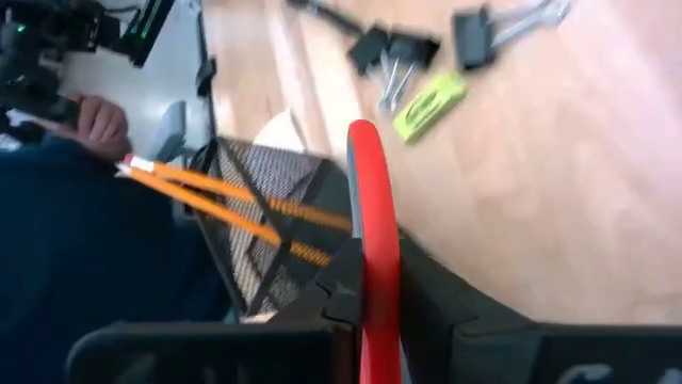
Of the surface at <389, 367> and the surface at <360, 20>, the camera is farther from the surface at <360, 20>.
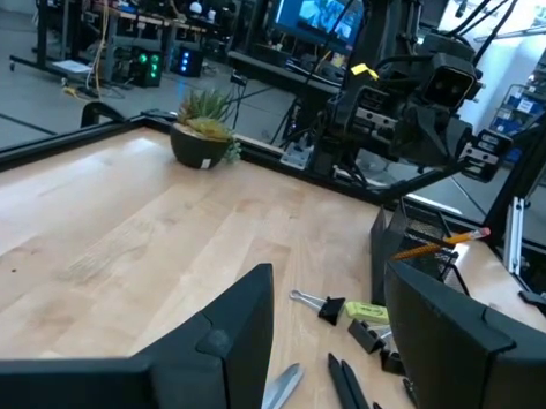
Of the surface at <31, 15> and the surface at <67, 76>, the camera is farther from the surface at <31, 15>.
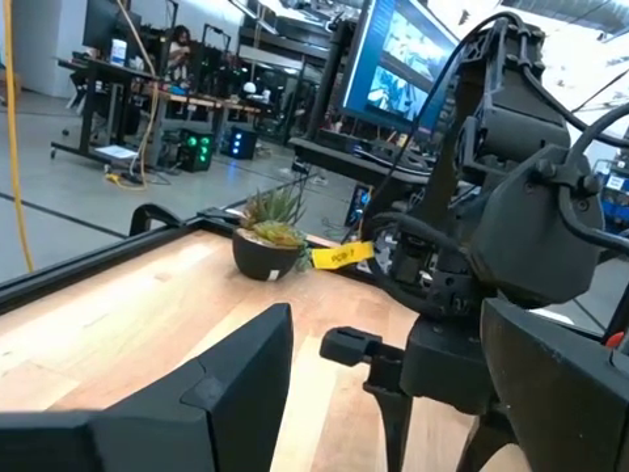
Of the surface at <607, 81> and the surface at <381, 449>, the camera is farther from the surface at <607, 81>.
